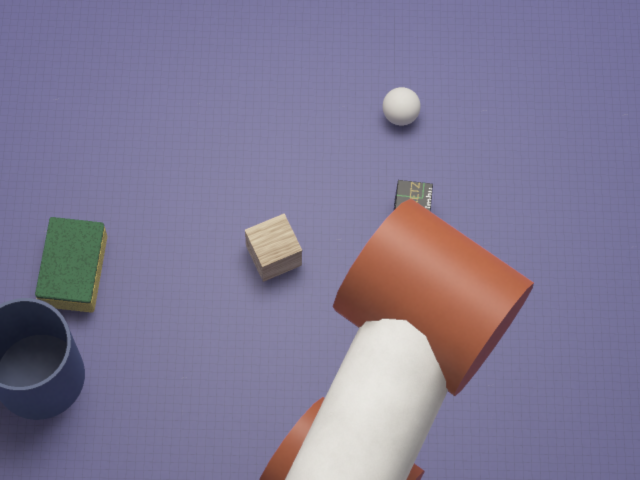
lens-to-ball at [401, 106] distance ... 1.53 m
the block at [273, 247] depth (from camera) ... 1.47 m
the sponge at [71, 264] distance from viewpoint ... 1.46 m
depth to point [310, 381] ... 1.46 m
point [387, 462] depth value ... 1.01 m
depth of point [492, 342] ... 1.05 m
